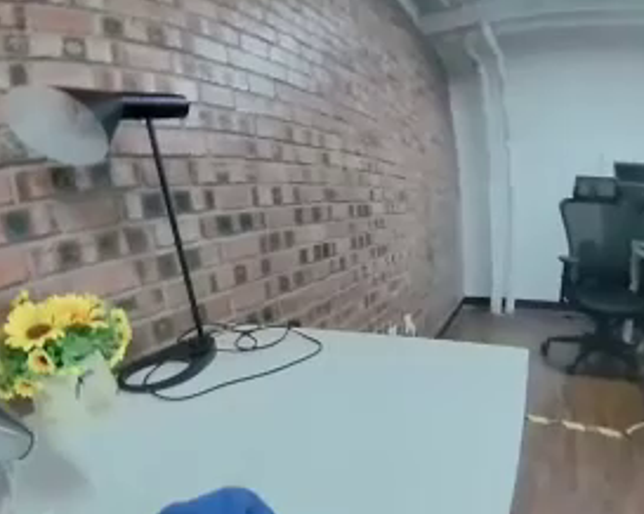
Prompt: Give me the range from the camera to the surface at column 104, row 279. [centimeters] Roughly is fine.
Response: Around 55 cm.

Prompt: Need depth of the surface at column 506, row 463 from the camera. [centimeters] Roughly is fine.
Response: Roughly 26 cm from the viewpoint.

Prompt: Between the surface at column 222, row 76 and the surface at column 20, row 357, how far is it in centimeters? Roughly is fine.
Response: I get 77 cm.

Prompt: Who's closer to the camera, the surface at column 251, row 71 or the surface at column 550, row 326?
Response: Going with the surface at column 251, row 71.

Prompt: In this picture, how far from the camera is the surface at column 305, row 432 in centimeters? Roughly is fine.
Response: 33 cm from the camera.

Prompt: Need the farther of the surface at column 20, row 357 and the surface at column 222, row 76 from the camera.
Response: It's the surface at column 222, row 76.

